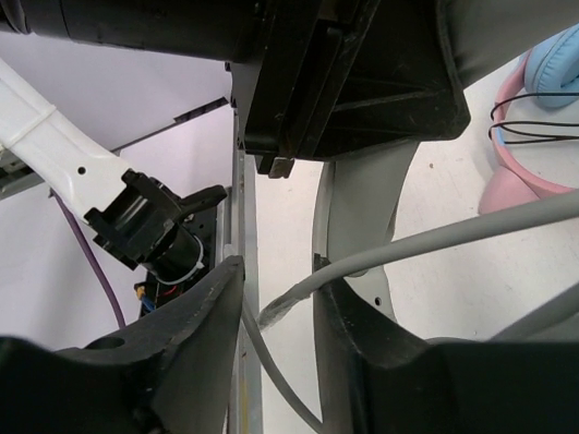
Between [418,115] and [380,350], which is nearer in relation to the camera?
[380,350]

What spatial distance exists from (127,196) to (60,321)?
26.6 centimetres

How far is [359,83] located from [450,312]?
0.271 metres

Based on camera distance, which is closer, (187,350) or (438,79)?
(187,350)

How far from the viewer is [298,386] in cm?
37.0

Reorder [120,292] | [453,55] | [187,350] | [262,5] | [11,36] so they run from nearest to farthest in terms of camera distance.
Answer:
[187,350] < [262,5] < [453,55] < [120,292] < [11,36]

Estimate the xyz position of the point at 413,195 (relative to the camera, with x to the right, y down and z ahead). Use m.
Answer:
(0.129, -0.022, 0.440)

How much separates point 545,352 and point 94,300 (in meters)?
0.591

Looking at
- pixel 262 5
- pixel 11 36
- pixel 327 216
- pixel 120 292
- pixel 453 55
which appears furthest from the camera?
pixel 11 36

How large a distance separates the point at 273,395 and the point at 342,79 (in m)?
0.323

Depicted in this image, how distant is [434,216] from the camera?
41.6cm

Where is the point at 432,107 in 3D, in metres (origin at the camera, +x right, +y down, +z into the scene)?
(0.054, -0.041, 0.161)

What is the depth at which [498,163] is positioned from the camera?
0.401 meters

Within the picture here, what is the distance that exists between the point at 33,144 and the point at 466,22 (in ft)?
1.110

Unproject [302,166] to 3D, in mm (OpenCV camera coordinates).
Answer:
(17, -63, 536)

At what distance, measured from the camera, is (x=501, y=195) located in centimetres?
38.0

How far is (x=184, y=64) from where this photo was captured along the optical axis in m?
0.652

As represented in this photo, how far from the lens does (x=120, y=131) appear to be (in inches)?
29.06

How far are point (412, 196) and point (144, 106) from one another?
478 millimetres

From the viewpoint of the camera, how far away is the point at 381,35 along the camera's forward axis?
5.14 inches

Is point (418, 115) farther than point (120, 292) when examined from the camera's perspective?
No

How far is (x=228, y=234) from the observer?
1.747ft

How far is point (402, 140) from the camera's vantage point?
6.55 inches
